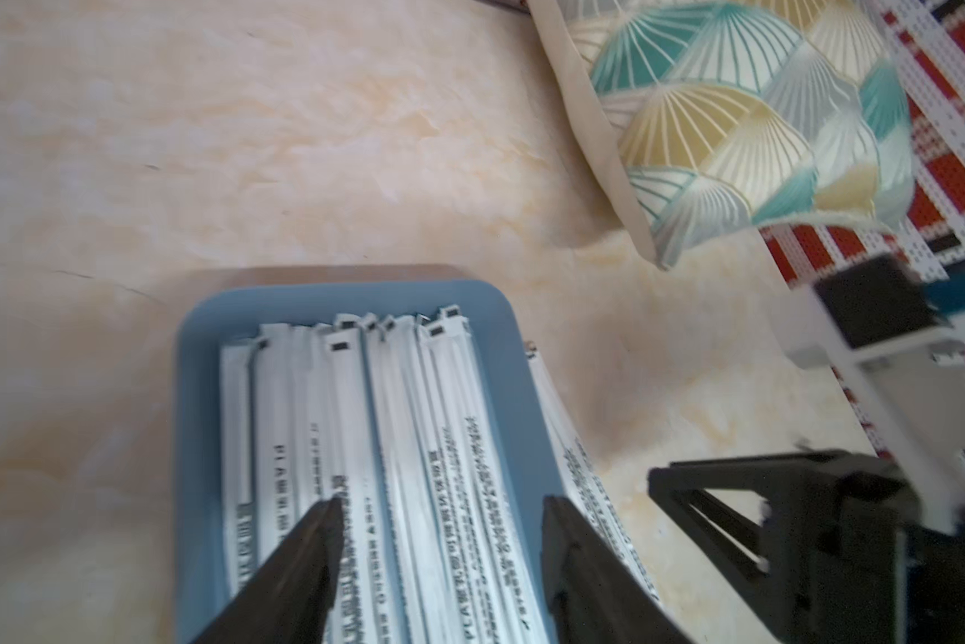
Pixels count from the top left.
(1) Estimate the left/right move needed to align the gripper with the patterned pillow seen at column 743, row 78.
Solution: 22.5 cm right
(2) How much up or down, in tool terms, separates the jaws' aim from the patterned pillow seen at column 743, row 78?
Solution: 10.3 cm up
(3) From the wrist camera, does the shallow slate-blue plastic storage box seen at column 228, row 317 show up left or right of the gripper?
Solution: Left
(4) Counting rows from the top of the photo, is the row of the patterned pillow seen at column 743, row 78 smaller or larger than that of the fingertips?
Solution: Smaller
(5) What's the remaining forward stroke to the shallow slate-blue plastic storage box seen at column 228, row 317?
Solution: Approx. 10.6 cm
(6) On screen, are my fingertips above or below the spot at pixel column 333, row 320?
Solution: Below
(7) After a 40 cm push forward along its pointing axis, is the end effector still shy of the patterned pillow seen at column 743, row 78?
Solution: No
